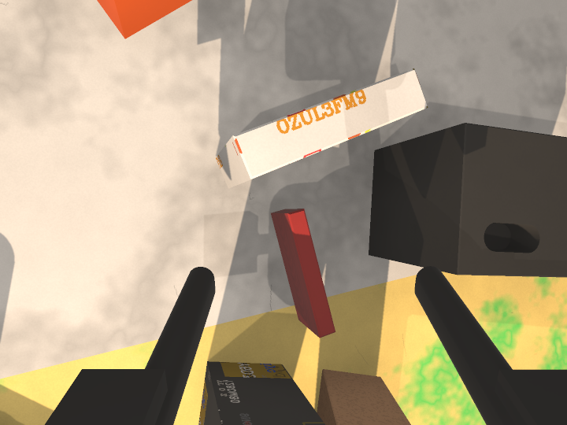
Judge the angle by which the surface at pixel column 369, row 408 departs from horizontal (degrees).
Approx. 90°

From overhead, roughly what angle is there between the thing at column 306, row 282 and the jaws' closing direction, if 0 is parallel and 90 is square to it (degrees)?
Approx. 75°

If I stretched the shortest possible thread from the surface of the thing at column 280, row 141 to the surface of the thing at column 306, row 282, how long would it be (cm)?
Approx. 2 centimetres

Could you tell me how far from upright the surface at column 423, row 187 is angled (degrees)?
Approx. 0°

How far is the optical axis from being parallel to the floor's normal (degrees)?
Approx. 15°

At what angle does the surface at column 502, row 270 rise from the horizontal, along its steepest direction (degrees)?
Approx. 0°

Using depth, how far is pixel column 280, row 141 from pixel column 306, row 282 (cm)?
Approx. 7 centimetres

